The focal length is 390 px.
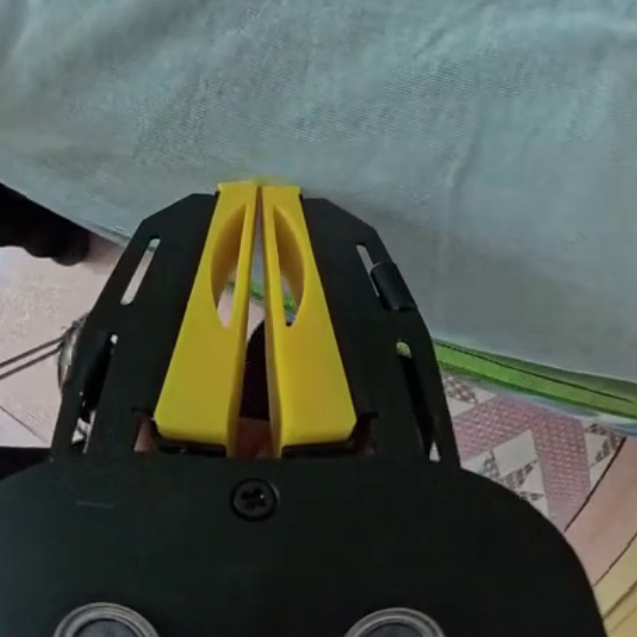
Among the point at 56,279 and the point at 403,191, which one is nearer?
the point at 403,191

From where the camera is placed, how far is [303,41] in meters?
0.225

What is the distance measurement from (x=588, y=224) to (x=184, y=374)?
0.300 m

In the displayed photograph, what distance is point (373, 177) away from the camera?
25.0 cm

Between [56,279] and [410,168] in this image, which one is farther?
[56,279]

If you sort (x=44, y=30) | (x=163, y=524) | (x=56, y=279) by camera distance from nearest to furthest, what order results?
(x=163, y=524)
(x=44, y=30)
(x=56, y=279)

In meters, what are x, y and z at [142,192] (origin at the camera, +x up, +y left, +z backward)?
(0.089, 0.132, -0.263)

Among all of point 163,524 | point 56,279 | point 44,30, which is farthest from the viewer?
point 56,279

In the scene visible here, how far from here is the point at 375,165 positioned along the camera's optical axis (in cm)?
24.8

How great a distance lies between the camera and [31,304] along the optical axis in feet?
3.467

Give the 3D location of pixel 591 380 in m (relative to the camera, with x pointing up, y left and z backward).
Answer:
(-0.064, -0.222, -0.290)

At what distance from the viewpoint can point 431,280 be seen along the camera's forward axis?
0.267m

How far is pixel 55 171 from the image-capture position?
0.852ft

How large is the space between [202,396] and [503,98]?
0.908 feet

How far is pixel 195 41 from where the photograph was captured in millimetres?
225

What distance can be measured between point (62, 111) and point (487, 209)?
33.8 centimetres

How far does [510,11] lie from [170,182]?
291mm

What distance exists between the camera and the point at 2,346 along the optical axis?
1.102m

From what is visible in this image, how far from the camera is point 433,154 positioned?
0.805 feet

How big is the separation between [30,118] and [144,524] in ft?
1.139

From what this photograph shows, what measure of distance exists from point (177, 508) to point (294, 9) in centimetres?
29.3

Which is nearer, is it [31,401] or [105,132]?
[105,132]

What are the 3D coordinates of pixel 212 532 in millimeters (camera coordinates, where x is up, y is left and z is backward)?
(-30, 13, -51)
